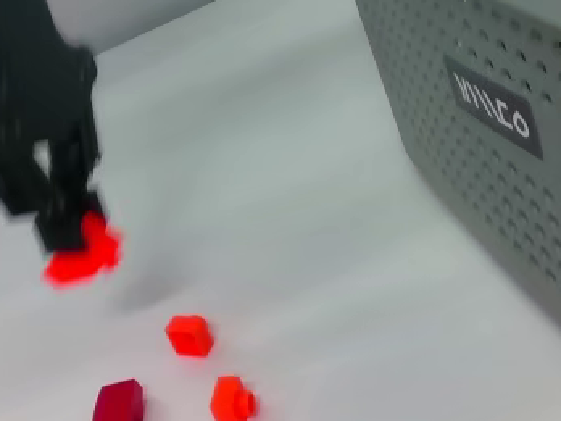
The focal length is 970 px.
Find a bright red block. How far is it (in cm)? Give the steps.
Pixel: (236, 404)
Opposite edges: (210, 405), (257, 405)
Apparent span = 257 - 210 = 47 px
Real span ~ 1.9 cm
Depth = focal length * real span / apparent span = 970 * 1.9 / 47 = 39.2 cm
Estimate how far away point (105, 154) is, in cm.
61.0
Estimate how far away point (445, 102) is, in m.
0.36
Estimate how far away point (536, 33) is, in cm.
26.6
